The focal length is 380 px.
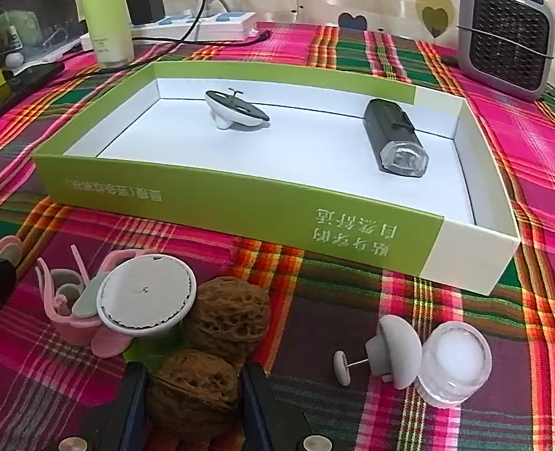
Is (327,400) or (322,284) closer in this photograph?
(327,400)

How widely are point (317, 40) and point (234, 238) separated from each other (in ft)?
1.23

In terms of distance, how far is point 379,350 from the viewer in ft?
0.39

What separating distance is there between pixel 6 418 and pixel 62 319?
0.158 feet

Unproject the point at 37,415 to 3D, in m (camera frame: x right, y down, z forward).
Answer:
(-0.087, 0.069, 0.106)

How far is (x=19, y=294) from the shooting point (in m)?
0.15

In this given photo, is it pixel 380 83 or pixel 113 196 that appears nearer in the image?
pixel 113 196

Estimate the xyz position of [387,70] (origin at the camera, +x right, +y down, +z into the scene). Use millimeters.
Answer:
(123, -164, 369)

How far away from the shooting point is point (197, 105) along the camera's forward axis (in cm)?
28.3

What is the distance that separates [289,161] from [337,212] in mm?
81

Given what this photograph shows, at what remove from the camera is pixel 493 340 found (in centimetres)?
13.8

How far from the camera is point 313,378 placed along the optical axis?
12.6 cm

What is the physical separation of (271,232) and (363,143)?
0.368ft

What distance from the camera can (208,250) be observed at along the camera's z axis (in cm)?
17.0

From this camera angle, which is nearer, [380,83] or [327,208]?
[327,208]

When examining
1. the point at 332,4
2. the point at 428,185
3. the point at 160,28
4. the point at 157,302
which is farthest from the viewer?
the point at 332,4

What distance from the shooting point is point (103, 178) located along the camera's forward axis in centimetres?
17.1

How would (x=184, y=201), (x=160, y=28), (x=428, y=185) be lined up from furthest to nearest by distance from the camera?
(x=160, y=28)
(x=428, y=185)
(x=184, y=201)

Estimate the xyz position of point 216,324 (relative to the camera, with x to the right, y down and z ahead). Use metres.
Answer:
(-0.018, 0.031, 0.113)

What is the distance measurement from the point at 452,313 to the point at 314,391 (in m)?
0.07

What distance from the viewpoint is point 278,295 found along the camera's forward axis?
15.3 centimetres

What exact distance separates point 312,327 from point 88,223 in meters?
0.13

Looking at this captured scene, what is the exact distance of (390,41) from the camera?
471 millimetres
